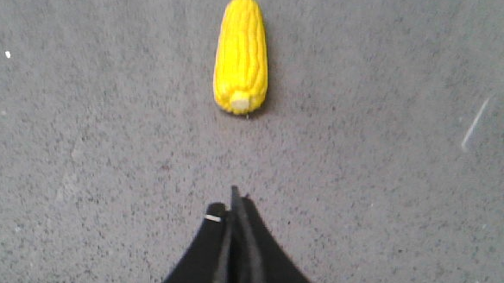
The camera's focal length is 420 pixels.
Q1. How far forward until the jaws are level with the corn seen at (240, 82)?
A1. Roughly 10.3 in.

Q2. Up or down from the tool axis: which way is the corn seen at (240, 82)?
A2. Down.

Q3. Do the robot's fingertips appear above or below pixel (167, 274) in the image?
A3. Above.

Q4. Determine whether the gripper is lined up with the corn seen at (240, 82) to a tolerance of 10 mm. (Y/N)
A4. N.

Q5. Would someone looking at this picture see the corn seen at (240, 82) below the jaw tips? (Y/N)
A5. N.

